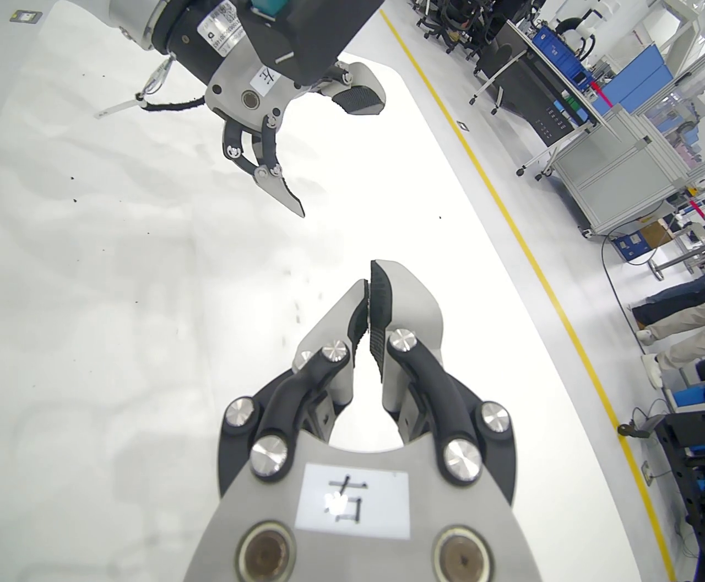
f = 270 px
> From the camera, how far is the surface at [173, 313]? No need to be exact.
21 centimetres
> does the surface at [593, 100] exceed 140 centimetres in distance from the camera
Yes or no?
yes
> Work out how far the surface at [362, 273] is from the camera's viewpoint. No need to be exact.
30 centimetres
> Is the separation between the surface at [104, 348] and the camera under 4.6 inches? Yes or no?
no
